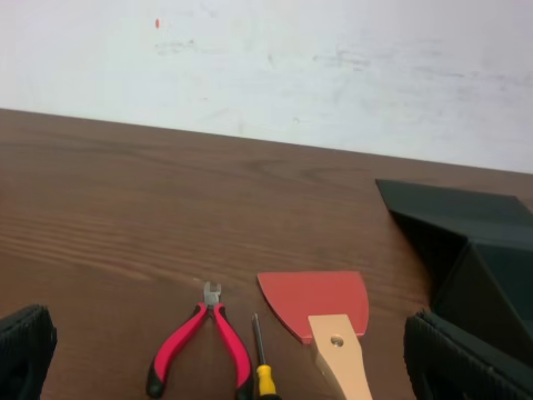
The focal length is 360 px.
Please report the distance between the fingertips and the orange scraper.

22.9 cm

The gripper should point straight at the yellow-handled screwdriver. How far must it move in each in-plane direction?

Right by 2.4 cm; down by 14.6 cm

What distance along the pointing axis separates the jaws from the yellow-handled screwdriver?

9.4 cm

